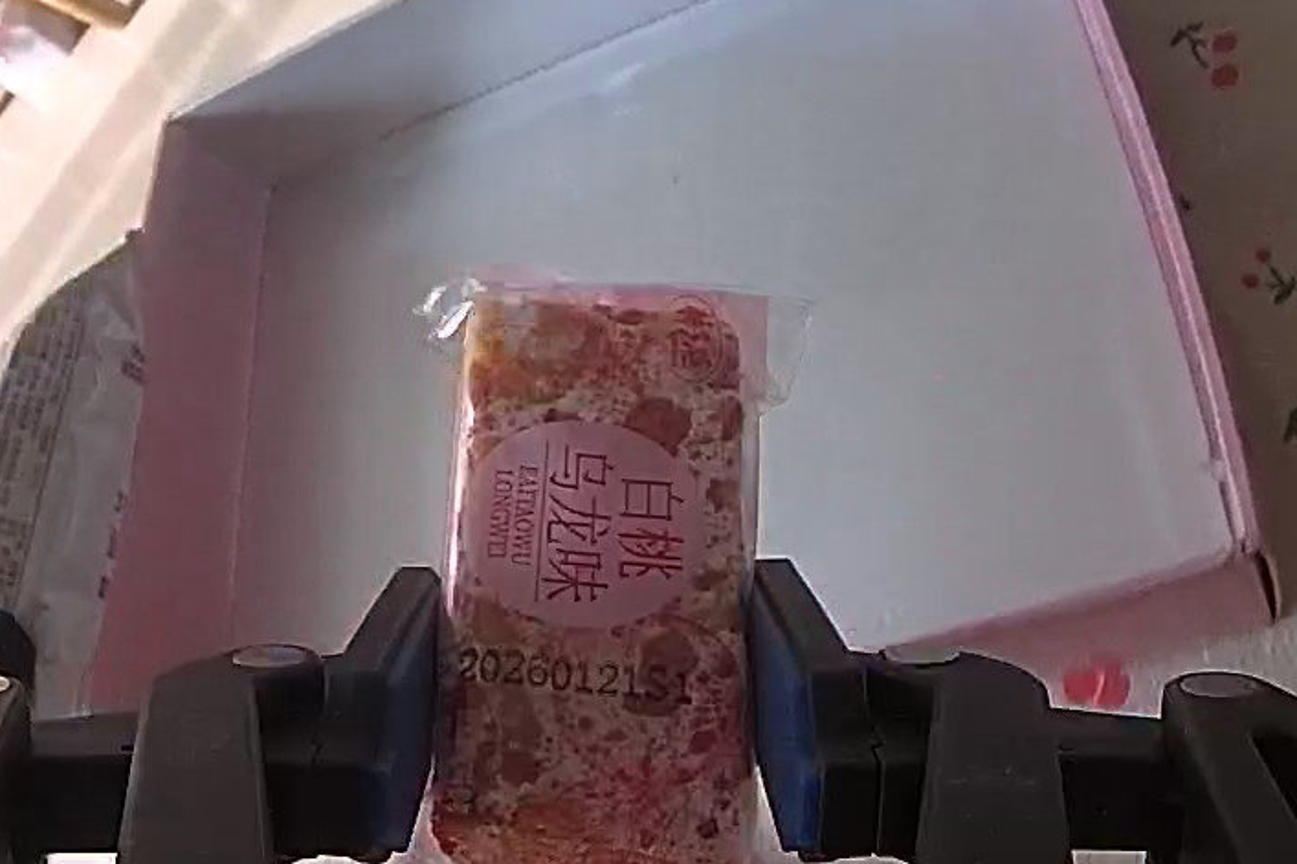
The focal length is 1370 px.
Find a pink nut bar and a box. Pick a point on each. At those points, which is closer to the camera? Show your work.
Pink nut bar: at (597, 512), depth: about 12.0 cm
Box: at (822, 66), depth: about 31.6 cm
Compare the depths: 12.0 < 31.6
Closer: pink nut bar
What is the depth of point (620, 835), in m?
0.11
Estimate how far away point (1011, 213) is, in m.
0.27
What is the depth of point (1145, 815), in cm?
8.1
